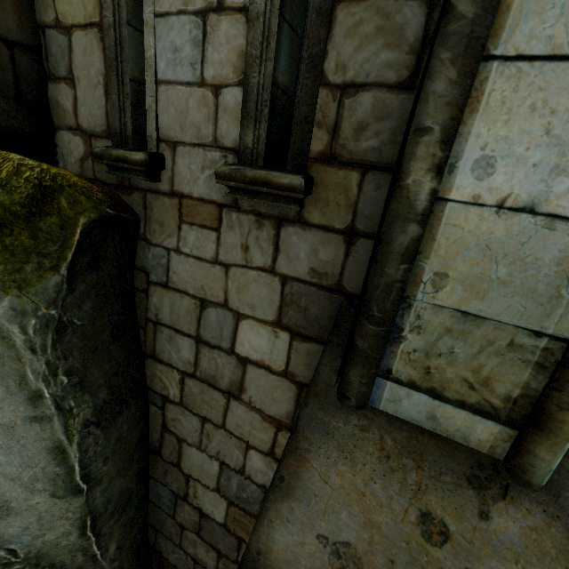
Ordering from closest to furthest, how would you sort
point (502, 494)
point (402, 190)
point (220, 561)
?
1. point (402, 190)
2. point (502, 494)
3. point (220, 561)

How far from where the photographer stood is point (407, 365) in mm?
944

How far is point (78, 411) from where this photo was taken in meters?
1.64

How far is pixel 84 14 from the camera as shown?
5.47 ft

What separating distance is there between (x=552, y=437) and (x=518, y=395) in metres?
0.13

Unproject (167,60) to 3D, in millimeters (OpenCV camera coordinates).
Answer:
(-624, -1199, 1520)

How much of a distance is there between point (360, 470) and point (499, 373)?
53 centimetres

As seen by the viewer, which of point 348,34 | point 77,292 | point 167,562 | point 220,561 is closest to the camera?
point 348,34

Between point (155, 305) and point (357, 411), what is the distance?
158cm

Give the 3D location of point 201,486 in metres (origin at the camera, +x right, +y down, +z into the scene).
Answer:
(-0.65, 1.58, 2.22)

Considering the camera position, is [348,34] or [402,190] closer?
[402,190]

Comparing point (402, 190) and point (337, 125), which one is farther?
point (337, 125)

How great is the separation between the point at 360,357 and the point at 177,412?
177cm

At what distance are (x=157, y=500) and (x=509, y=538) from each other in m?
2.72

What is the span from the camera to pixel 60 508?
5.67 ft

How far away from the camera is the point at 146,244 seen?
1.95 m

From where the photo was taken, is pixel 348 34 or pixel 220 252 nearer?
pixel 348 34

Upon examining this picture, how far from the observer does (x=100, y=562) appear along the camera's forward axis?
2.13 m

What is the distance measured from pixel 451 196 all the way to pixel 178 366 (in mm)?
1955

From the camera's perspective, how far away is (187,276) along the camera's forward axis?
1855 millimetres

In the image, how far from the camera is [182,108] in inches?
61.4

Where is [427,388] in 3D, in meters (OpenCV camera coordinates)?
(0.47, 0.34, 0.94)

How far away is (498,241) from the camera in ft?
2.46
